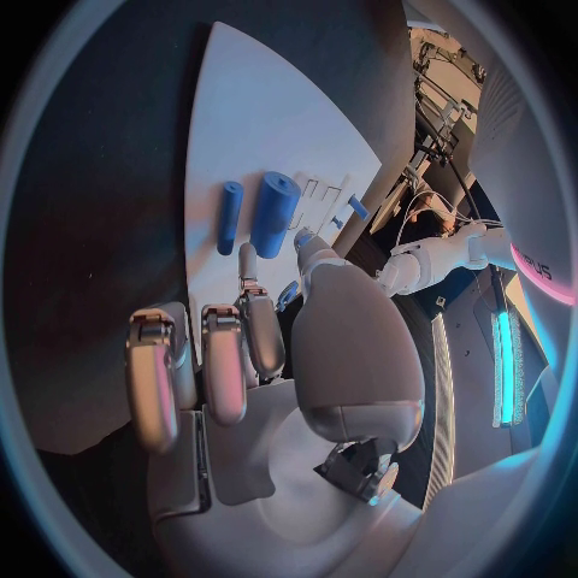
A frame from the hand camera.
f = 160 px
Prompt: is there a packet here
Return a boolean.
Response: false

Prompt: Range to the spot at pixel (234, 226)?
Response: approximately 11.8 centimetres

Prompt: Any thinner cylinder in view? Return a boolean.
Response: true

